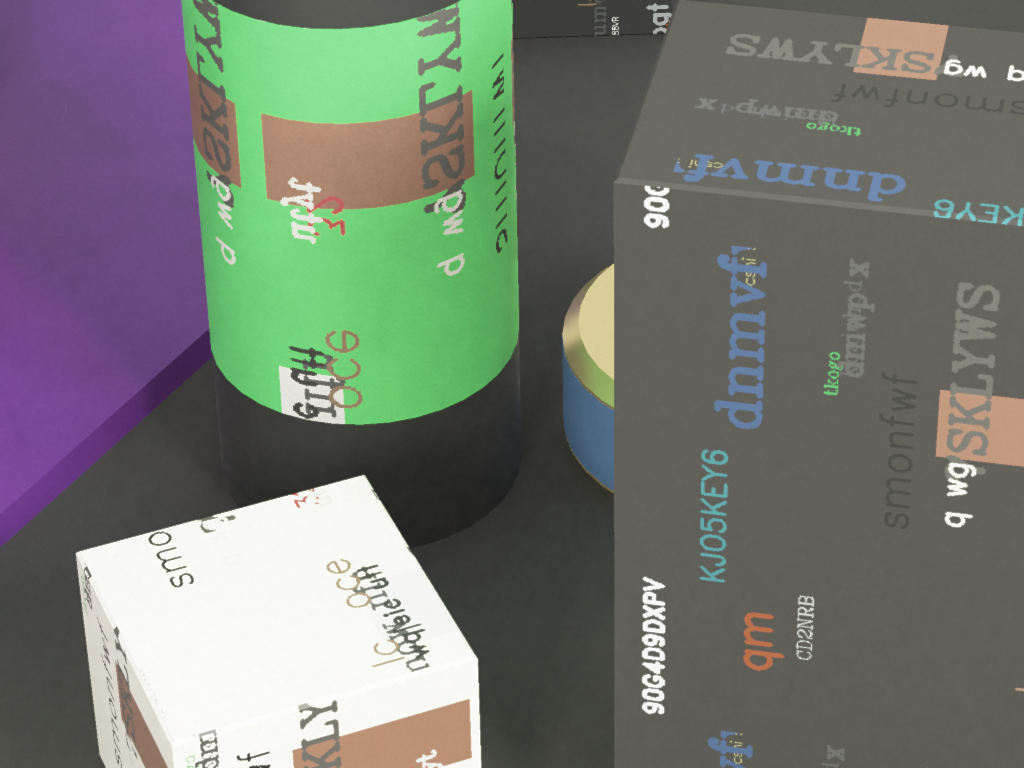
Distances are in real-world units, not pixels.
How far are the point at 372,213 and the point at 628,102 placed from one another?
0.766 feet

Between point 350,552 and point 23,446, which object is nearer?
point 350,552

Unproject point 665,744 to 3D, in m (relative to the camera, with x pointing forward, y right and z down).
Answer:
(0.780, 0.033, 0.078)

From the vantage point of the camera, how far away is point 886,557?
73.6 centimetres

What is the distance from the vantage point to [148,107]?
3.390ft

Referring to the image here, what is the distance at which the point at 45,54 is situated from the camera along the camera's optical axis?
3.468 feet

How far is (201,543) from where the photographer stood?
2.611 feet

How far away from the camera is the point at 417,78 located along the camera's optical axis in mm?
810

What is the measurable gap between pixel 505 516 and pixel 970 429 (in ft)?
0.69

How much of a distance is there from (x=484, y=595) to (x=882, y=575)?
0.16 m

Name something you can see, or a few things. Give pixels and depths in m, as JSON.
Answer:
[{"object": "box", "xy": [277, 643], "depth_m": 0.769}]

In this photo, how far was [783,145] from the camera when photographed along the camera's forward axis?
0.70 m

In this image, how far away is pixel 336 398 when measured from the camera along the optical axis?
2.822 ft

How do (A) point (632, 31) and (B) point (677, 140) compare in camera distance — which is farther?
(A) point (632, 31)

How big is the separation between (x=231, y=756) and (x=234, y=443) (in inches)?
5.96

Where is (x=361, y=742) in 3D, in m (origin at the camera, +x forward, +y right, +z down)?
(0.766, -0.032, 0.076)

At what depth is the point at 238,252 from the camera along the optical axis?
2.781 feet

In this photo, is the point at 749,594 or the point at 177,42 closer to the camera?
the point at 749,594
